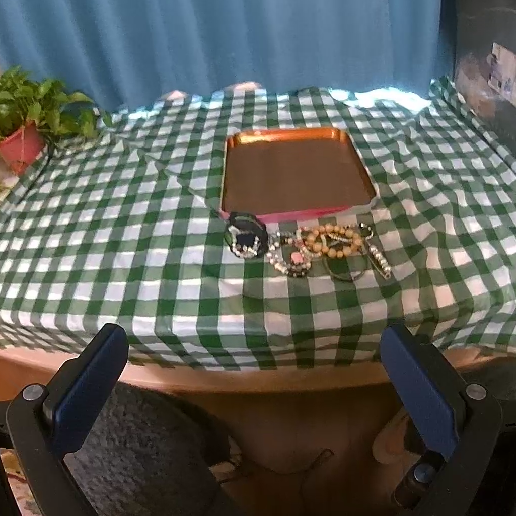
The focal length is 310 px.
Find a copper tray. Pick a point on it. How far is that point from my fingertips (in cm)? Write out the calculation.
Where the fingertips would meet: pixel (251, 316), depth ~ 13.1 cm
Copper tray: pixel (302, 173), depth ~ 56.0 cm
Forward = object depth - fingertip depth = 56.0 - 13.1 = 42.9 cm
Right of the fingertips ~ 9.4 cm
Down from the fingertips ~ -15.0 cm
Straight-line distance = sqrt(forward**2 + right**2 + down**2) = sqrt(42.9**2 + 9.4**2 + (-15.0)**2) = 46.4 cm
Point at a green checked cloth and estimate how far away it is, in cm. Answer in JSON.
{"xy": [109, 230], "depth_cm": 50.6}
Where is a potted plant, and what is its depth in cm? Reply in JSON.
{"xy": [14, 114], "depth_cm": 55.6}
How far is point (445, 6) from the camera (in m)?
0.53
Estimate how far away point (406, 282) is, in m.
0.38
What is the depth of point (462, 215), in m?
0.46
